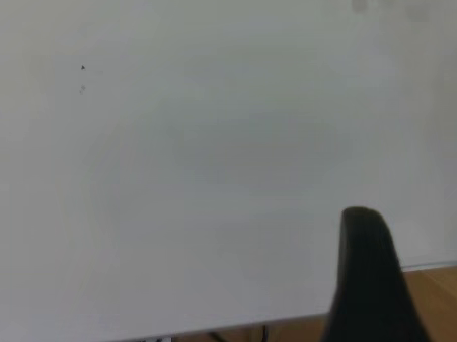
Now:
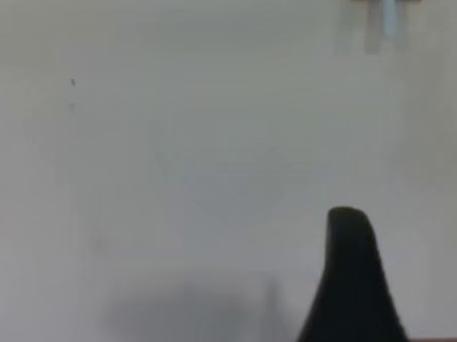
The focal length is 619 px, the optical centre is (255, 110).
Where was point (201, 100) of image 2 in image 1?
[201, 68]
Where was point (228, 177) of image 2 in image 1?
[233, 133]
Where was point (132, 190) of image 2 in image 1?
[142, 155]
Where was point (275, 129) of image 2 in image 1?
[273, 85]
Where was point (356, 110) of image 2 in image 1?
[349, 61]
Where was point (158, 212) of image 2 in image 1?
[169, 172]
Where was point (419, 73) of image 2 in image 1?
[405, 21]
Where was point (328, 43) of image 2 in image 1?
[316, 5]
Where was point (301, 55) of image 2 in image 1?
[292, 18]
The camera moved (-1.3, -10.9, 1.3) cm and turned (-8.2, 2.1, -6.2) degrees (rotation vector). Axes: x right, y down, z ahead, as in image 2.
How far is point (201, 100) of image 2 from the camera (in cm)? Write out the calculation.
Same point in image 1: (201, 68)
Lens distortion: small
Corrected for the turn = (201, 68) rotated by (8.2, -2.1, 6.2) degrees = (187, -30)
Parallax in y = -30 - 100 = -130 px
Pixels from centre = -30 - 110 = -140 px
Depth = (focal length · move down - pixels from centre · move ahead) / parallax = (619 · (-10.9) - (-140) · 1.3) / (-130) = (-6747.1 - (-182)) / (-130) = -6565.1 / (-130) = 50.5 cm
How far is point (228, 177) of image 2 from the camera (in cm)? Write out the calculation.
Same point in image 1: (233, 133)
Lens distortion: small
Corrected for the turn = (233, 133) rotated by (8.2, -2.1, 6.2) degrees = (213, 40)
Parallax in y = 40 - 177 = -137 px
Pixels from centre = 40 - 110 = -70 px
Depth = (focal length · move down - pixels from centre · move ahead) / parallax = (619 · (-10.9) - (-70) · 1.3) / (-137) = (-6747.1 - (-91)) / (-137) = -6656.1 / (-137) = 48.6 cm
